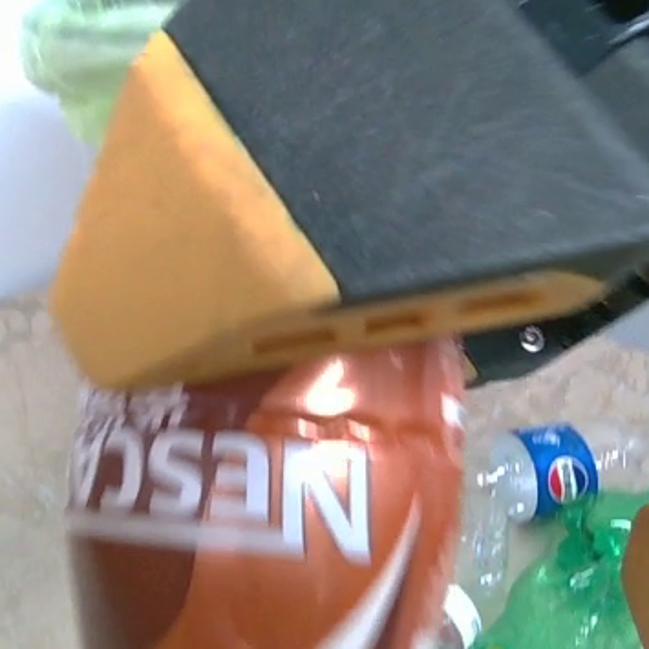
Question: As the camera sees it, are both 'the gripper isn't right of the plastic bottle @ [529, 470]' and 'the plastic bottle @ [529, 470] isn't left of the gripper' true? Answer in JSON.
Answer: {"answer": "yes"}

Question: If a ripple spread out evenly in all directions from the camera, which object would it pass second, the brown bottle @ [265, 520] or the plastic bottle @ [529, 470]? Answer in JSON.
Answer: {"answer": "the plastic bottle"}

Question: Suppose an object were set at the exact midpoint of the plastic bottle @ [529, 470] and the brown bottle @ [265, 520]. Would it show up left of the plastic bottle @ [529, 470] in the image? Answer in JSON.
Answer: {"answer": "yes"}

